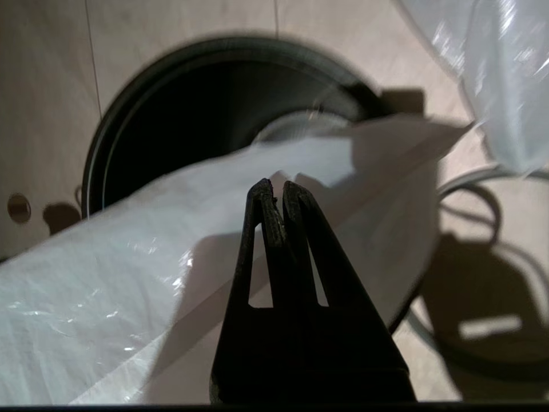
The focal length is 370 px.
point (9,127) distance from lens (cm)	75
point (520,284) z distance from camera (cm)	44
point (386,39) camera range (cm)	44
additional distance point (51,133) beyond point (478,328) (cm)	27
